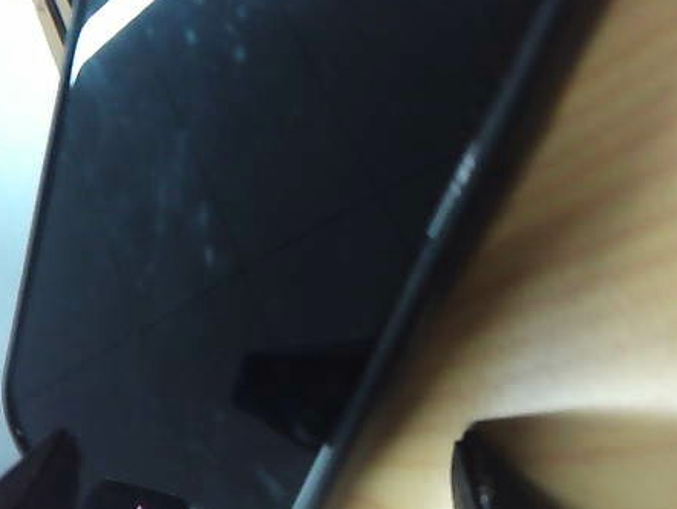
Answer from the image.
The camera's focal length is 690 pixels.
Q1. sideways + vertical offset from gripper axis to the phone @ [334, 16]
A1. 0.8 centimetres to the right, then 5.6 centimetres up

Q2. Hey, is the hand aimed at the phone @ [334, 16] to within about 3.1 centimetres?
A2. no

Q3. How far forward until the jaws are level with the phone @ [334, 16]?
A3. approximately 1.9 centimetres

